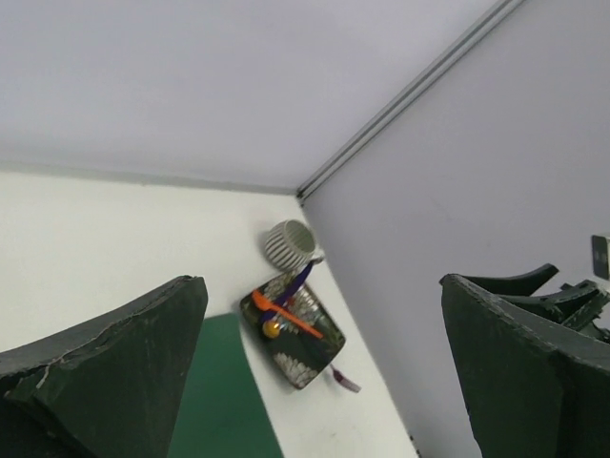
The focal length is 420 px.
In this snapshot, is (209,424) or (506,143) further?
(506,143)

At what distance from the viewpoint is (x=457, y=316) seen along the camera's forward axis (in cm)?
13.0

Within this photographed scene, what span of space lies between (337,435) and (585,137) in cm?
68.6

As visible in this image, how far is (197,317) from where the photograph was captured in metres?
0.146

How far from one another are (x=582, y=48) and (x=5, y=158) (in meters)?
0.954

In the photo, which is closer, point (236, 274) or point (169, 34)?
point (169, 34)

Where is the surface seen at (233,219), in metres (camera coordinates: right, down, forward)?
(-0.149, -0.019, 0.873)

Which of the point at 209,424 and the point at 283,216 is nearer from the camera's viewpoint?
the point at 209,424

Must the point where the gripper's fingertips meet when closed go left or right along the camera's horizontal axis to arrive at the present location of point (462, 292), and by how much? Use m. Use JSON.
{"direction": "right", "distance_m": 0.043}

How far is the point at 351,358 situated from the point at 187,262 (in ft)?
1.280

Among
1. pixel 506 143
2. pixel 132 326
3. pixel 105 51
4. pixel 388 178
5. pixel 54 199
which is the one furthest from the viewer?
pixel 388 178

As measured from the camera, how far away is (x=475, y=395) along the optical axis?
115 millimetres

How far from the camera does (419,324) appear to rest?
0.925 metres

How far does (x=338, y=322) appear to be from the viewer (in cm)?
89.9

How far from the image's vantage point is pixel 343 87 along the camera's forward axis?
812 millimetres

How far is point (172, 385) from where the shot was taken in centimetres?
12.3

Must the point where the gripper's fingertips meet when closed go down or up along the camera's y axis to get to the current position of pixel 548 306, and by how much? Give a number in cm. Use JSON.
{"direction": "down", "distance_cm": 4.3}

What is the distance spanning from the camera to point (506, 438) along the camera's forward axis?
94mm

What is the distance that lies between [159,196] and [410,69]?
0.566 meters

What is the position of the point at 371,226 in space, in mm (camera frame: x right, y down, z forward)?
(162, -6, 1003)

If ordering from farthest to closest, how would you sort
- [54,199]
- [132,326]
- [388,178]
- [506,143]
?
[388,178]
[506,143]
[54,199]
[132,326]

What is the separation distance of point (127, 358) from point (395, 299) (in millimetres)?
913

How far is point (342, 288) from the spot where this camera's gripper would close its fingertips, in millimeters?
923

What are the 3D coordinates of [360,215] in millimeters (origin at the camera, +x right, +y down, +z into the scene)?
(139, -34, 1022)

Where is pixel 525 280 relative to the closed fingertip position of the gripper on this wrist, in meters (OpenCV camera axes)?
(0.228, 0.034, 0.276)

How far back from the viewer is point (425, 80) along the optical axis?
0.885 meters

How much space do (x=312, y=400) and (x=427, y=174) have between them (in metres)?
0.525
